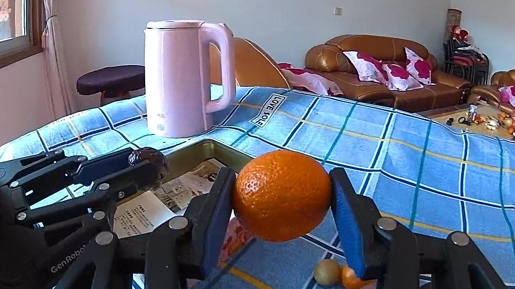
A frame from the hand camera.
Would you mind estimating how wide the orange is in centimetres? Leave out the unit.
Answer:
4.2
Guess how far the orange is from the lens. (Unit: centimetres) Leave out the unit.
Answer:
9.6
